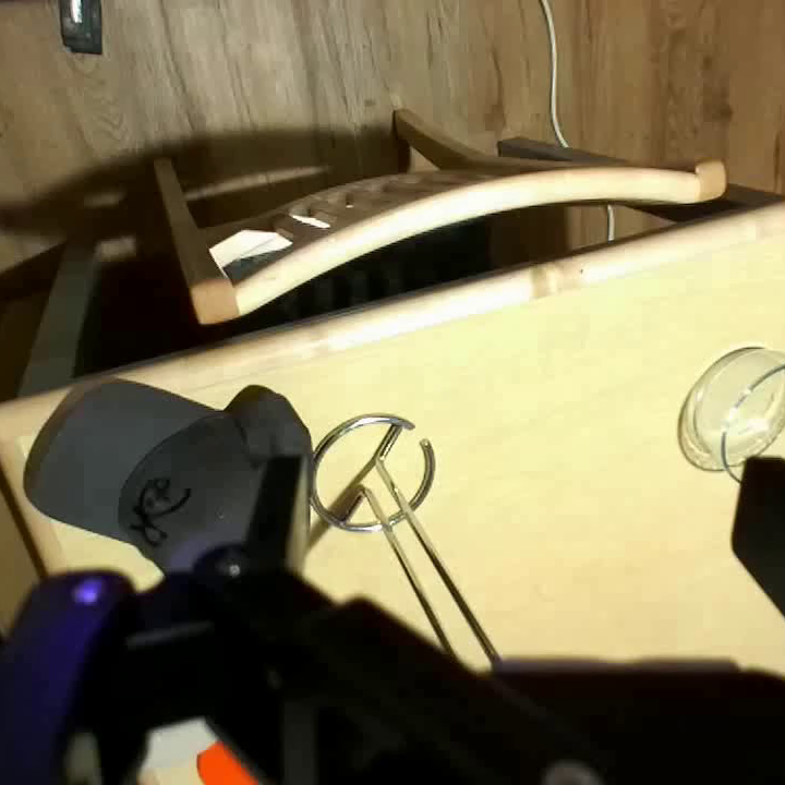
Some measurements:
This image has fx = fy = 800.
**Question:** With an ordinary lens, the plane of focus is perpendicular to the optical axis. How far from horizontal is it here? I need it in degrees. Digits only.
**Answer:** 29

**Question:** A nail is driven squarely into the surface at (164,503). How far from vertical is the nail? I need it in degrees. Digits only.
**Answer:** 26

